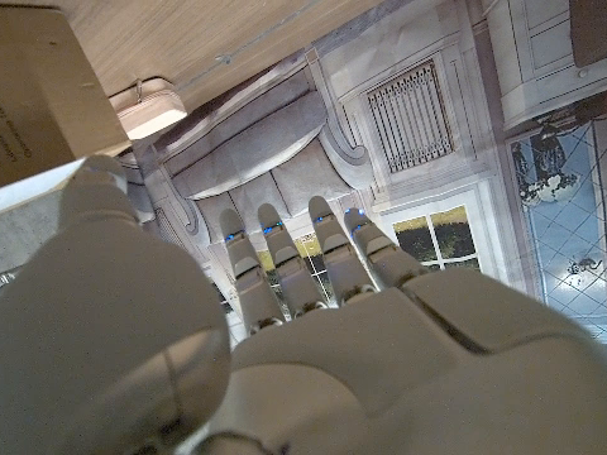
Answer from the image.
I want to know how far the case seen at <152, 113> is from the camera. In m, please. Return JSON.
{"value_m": 0.390}
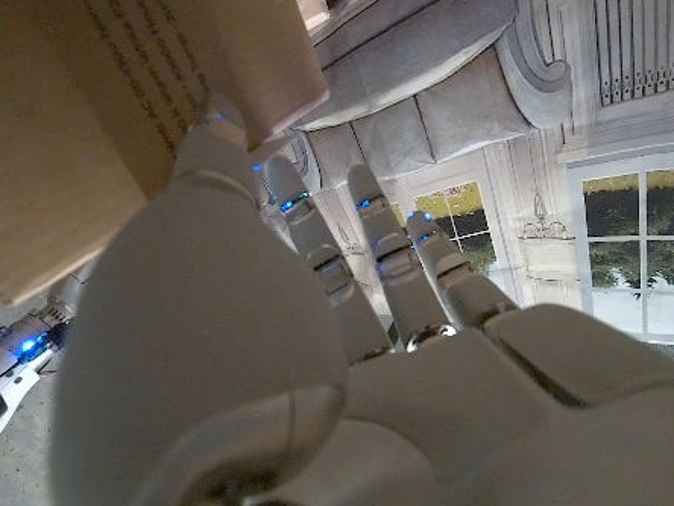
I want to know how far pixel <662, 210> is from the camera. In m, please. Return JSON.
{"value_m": 0.624}
